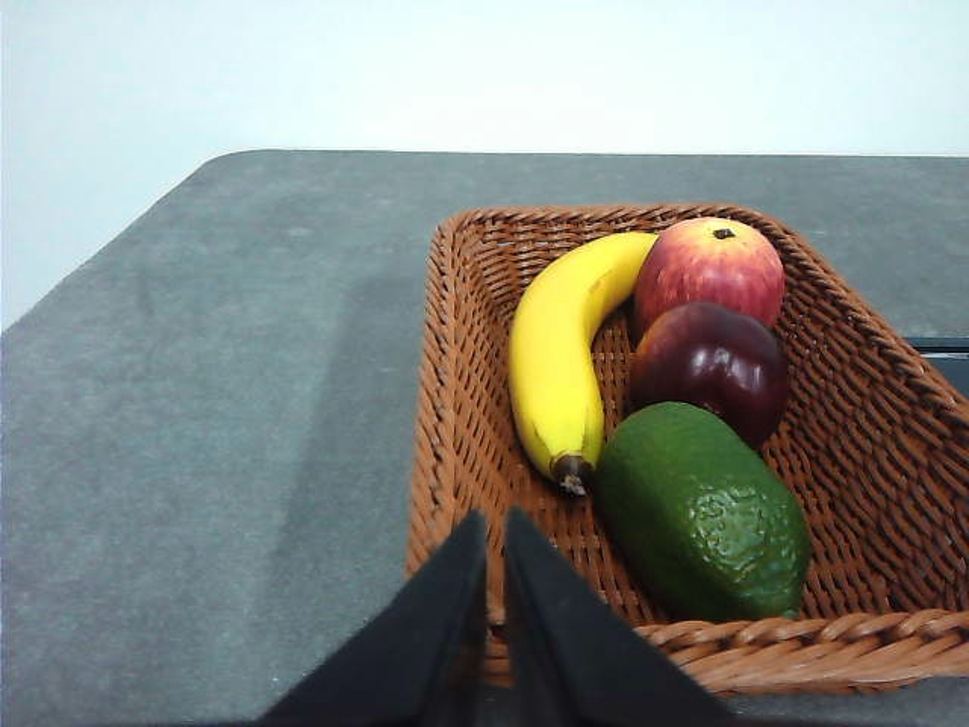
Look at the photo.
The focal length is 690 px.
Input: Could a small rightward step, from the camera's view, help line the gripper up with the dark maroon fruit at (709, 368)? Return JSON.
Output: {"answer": "yes"}
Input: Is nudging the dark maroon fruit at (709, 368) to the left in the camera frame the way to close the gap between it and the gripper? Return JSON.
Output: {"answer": "yes"}
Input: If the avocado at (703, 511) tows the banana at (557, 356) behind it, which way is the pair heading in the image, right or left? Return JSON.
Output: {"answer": "right"}
